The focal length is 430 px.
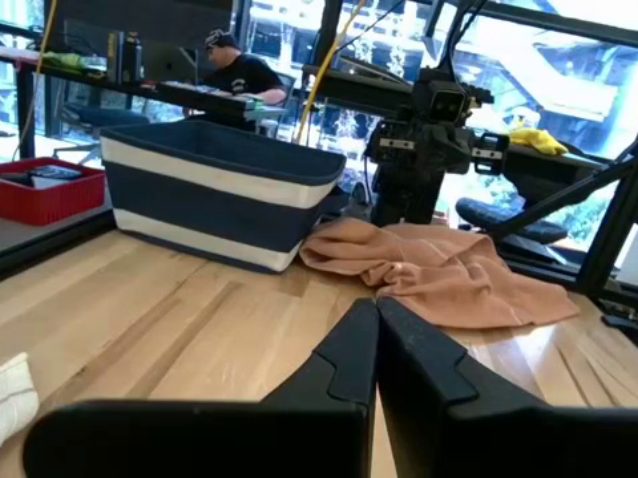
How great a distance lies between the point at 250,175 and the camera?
19.54 inches

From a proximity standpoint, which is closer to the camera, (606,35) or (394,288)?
(394,288)

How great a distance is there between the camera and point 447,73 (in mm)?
615

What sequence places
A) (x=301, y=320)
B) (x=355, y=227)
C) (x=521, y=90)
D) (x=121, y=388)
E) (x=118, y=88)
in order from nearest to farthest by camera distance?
(x=121, y=388) → (x=301, y=320) → (x=355, y=227) → (x=118, y=88) → (x=521, y=90)

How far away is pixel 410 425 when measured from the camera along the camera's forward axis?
0.074 meters

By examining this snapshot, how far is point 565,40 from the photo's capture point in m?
2.755

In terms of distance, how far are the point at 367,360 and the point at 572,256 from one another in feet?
3.136

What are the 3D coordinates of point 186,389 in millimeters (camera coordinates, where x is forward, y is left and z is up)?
(334, 103, -118)

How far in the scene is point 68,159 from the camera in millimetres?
2926

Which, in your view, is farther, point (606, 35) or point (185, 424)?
point (606, 35)

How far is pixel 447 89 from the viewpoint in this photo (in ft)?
1.854

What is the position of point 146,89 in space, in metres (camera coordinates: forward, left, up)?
(2.243, 0.892, 0.776)

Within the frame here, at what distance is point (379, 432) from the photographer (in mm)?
332

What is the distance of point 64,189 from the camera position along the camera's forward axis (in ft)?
8.569

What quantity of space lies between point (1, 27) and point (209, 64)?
194.7 centimetres

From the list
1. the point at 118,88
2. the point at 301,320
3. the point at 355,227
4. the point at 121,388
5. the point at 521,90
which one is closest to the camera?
the point at 121,388

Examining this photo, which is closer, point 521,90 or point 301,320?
point 301,320

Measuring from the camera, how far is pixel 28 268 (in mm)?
449

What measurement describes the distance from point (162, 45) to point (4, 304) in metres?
2.293

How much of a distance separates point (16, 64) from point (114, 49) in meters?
0.777

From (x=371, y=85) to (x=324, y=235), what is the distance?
25.02 inches

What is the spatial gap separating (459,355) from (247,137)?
75.6cm

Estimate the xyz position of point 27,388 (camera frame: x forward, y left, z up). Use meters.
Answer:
(0.297, 0.203, -0.104)
